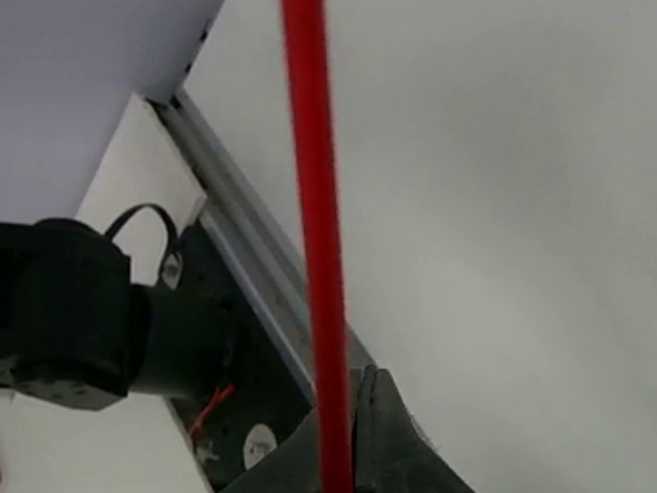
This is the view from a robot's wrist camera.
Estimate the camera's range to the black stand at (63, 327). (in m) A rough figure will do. around 0.36 metres
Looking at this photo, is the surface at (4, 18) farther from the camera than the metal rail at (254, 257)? yes
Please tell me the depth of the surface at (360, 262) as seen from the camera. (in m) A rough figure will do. around 0.39 metres
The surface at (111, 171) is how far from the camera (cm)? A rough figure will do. around 67 centimetres
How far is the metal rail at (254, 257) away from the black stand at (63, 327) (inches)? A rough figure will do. around 5 inches
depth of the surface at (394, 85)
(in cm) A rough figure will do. around 40 centimetres
